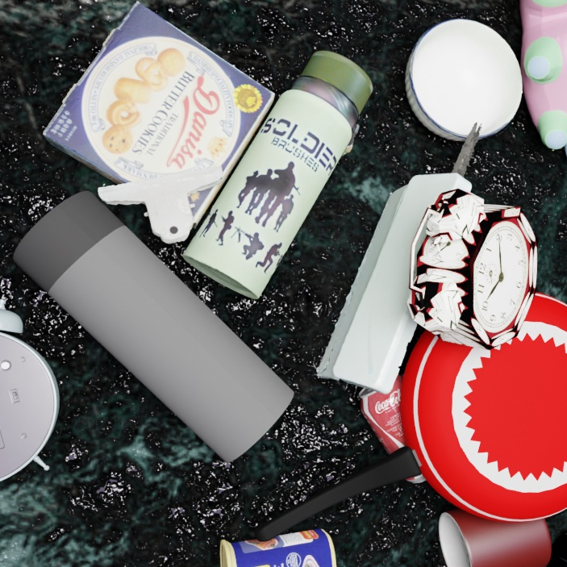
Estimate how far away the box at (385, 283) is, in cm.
65.9
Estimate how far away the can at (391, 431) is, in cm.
69.6
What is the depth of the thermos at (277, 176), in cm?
67.2
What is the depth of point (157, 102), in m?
0.636
